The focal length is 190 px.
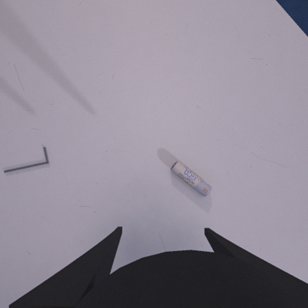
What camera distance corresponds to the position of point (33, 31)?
224 millimetres

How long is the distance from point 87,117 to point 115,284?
21.2 centimetres

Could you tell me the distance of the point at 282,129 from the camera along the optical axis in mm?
229

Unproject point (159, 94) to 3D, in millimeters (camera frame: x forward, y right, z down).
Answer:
(227, 6, -71)

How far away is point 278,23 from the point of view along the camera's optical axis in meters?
0.228

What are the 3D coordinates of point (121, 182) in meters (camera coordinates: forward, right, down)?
(0.227, -0.039, 0.035)

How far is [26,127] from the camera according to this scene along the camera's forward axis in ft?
0.737

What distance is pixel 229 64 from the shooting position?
0.227 metres

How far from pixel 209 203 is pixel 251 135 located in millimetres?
95

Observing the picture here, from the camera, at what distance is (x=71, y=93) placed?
225 mm

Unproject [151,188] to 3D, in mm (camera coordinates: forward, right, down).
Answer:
(227, -4, 42)

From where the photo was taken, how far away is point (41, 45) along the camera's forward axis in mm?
224

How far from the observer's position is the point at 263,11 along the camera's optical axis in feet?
0.745

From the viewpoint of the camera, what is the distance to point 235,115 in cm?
22.8
